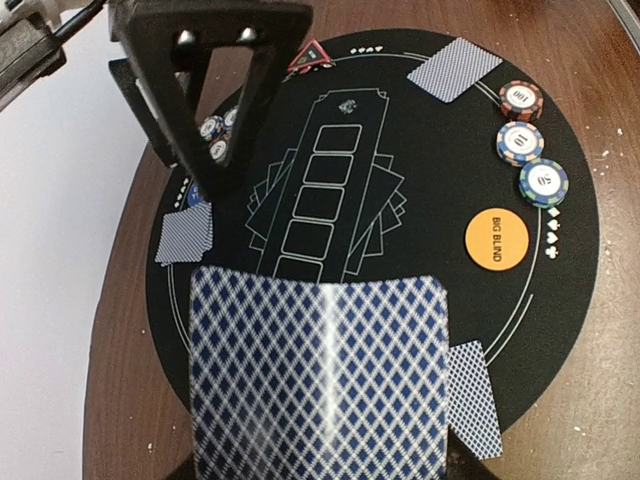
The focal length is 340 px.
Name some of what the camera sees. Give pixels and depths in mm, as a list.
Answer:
- card (320, 380): 65 mm

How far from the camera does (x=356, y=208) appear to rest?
11.35 inches

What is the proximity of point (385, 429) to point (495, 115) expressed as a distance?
0.944 feet

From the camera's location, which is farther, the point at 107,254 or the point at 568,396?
the point at 107,254

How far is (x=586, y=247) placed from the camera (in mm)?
201

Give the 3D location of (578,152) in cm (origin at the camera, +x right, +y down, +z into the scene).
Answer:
(20.9, -8.2, 22.1)

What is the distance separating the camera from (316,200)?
30.7cm

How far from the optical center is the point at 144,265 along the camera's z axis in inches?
15.43

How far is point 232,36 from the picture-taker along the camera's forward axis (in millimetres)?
92

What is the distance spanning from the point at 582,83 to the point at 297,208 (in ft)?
1.02

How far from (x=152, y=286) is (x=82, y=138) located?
0.27 meters

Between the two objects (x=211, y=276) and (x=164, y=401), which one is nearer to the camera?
(x=211, y=276)

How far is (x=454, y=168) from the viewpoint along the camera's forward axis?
26.3 cm

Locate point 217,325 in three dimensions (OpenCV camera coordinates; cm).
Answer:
(-2.2, 1.5, 6.3)

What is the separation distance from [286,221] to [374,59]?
0.698ft

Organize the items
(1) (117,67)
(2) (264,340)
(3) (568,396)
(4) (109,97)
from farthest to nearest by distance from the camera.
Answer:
(4) (109,97)
(3) (568,396)
(1) (117,67)
(2) (264,340)

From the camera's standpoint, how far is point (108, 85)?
421mm

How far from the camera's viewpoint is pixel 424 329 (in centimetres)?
7.1
